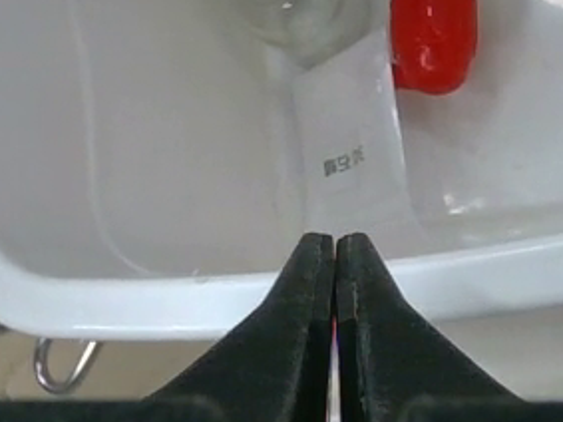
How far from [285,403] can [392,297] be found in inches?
1.37

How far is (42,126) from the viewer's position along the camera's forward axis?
9.59 inches

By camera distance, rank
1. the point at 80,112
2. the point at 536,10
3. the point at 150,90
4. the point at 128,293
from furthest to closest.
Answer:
the point at 536,10
the point at 150,90
the point at 80,112
the point at 128,293

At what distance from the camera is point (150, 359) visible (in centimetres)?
39.9

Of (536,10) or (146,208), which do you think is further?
(536,10)

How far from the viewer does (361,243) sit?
0.449 feet

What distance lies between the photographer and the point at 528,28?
335 mm

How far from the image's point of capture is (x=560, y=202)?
0.328 metres

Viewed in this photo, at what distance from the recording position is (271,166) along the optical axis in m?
0.358

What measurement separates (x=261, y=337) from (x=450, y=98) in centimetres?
26.6

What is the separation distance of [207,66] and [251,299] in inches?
6.41

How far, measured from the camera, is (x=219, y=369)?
0.292 feet

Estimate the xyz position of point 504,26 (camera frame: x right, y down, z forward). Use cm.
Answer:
(9.0, -7.4, 33.9)

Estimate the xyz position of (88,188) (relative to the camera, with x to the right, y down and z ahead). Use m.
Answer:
(-0.055, -0.007, 0.252)

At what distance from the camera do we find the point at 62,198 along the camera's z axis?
9.50 inches

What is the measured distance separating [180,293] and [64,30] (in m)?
0.108

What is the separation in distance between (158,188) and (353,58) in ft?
0.363

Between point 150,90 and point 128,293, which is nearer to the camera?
point 128,293

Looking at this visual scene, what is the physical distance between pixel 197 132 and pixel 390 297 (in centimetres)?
21.2

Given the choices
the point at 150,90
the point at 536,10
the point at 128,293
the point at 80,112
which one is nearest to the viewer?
the point at 128,293

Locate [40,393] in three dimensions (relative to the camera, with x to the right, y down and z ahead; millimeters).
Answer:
(-113, 85, 420)

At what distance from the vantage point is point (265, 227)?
1.118 feet
